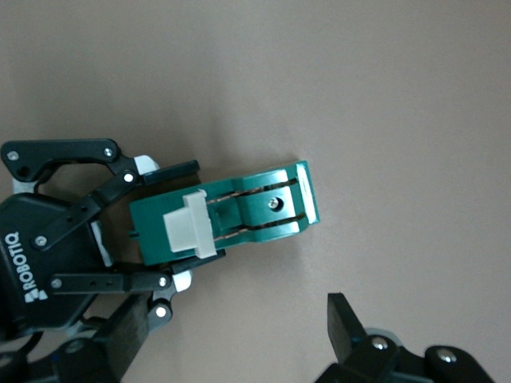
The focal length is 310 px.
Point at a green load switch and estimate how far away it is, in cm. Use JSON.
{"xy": [196, 221], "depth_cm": 17.7}
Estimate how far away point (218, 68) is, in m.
0.222
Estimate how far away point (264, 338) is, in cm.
23.7
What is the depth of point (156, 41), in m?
0.217
